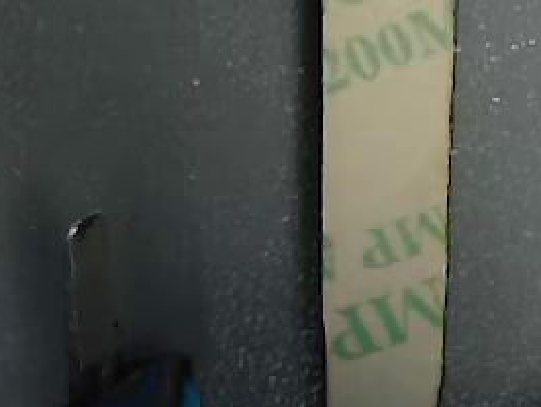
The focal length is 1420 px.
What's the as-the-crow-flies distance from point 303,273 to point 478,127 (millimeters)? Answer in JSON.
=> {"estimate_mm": 22}
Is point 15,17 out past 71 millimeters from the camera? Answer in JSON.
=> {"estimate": true}
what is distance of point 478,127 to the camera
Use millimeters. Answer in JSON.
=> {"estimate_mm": 123}
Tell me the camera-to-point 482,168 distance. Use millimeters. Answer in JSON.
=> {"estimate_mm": 125}
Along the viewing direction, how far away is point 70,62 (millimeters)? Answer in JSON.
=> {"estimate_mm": 123}
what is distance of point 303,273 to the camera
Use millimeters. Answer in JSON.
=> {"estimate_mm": 131}
